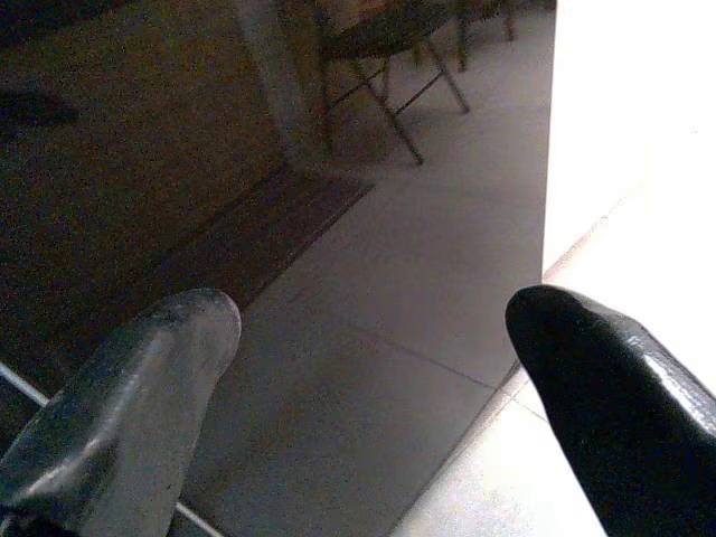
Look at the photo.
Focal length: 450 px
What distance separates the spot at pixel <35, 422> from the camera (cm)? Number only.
6.1
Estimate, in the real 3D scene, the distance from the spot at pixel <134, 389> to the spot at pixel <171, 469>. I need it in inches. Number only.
0.7
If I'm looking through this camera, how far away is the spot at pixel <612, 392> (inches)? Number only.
2.7
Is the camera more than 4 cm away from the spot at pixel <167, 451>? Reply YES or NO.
YES
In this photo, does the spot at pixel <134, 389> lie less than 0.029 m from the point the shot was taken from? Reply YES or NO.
NO
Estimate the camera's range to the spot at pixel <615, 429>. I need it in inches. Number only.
2.7
